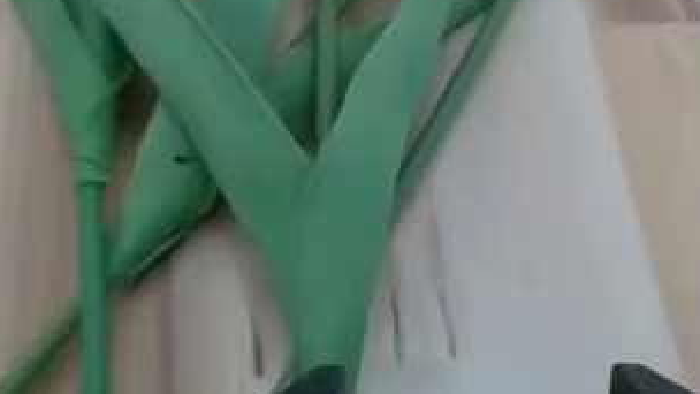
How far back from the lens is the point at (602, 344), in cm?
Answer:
~13.9 centimetres
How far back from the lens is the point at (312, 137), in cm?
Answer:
~15.4 centimetres
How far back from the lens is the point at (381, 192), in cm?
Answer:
~13.9 centimetres
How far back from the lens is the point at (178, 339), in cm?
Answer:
~13.9 centimetres
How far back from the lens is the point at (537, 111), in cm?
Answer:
~16.6 centimetres
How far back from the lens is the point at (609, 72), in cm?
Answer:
~17.2 centimetres
